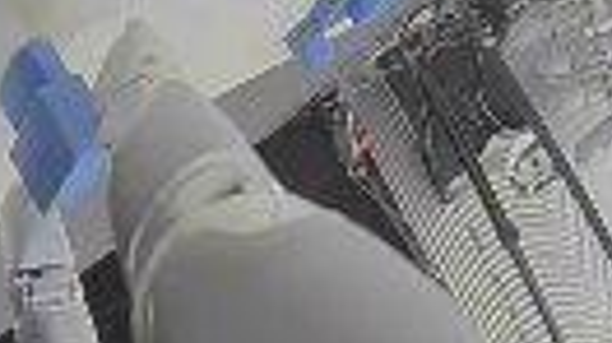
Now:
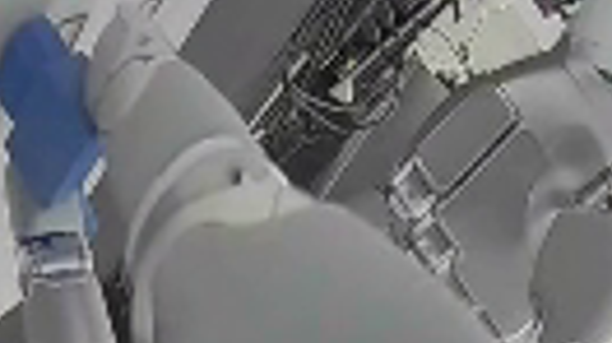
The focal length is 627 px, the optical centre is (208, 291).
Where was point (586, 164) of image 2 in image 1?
out of view
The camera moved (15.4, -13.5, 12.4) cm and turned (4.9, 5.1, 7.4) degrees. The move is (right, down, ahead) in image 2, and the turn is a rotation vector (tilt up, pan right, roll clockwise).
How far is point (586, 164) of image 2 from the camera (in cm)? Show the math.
Same point in image 1: out of view, so can't triangulate
Depth by eye ≈ 22.3 cm
